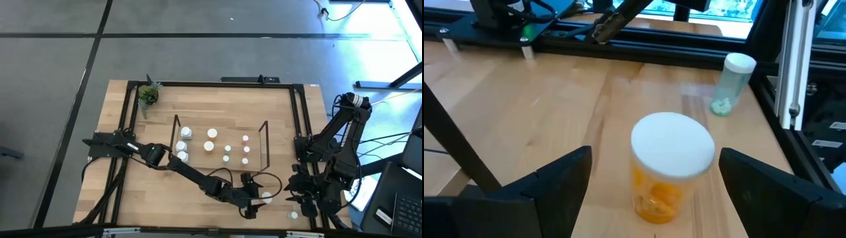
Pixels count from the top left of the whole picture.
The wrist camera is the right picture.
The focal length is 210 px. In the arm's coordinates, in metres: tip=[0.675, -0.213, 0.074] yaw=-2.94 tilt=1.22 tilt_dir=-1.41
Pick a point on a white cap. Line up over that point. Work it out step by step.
White cap: pixel (673, 143)
Going straight down, the gripper lands at: (656, 157)
Offset right in the picture ≈ 0.009 m
Offset up in the picture ≈ 0.008 m
Picture right, in the arm's axes = (cos(yaw), sin(yaw)) = (cos(-2.94), sin(-2.94)) = (-0.980, -0.200)
Picture up, in the arm's axes = (-sin(yaw), cos(yaw)) = (0.200, -0.980)
Move = offset right × picture right + offset up × picture up = 0.009 × (-0.980, -0.200) + 0.008 × (0.200, -0.980) = (-0.007, -0.010) m
New position = tip + move = (0.675, -0.213) + (-0.007, -0.010) = (0.668, -0.223) m
Distance to move = √((-0.007)² + (-0.010)²) = 0.012 m
Already lined up (within 0.02 m)? 0.012 < 0.02, so yes
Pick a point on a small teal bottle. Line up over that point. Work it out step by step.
Small teal bottle: pixel (730, 83)
Going straight down, the gripper lands at: (656, 157)
Offset right in the picture ≈ 0.082 m
Offset up in the picture ≈ 0.109 m
Picture right, in the arm's axes = (cos(yaw), sin(yaw)) = (cos(-2.94), sin(-2.94)) = (-0.980, -0.200)
Picture up, in the arm's axes = (-sin(yaw), cos(yaw)) = (0.200, -0.980)
Move = offset right × picture right + offset up × picture up = 0.082 × (-0.980, -0.200) + 0.109 × (0.200, -0.980) = (-0.059, -0.123) m
New position = tip + move = (0.675, -0.213) + (-0.059, -0.123) = (0.616, -0.336) m
Distance to move = √((-0.059)² + (-0.123)²) = 0.136 m
Already lined up (within 0.02 m)? 0.136 ≥ 0.02, so no
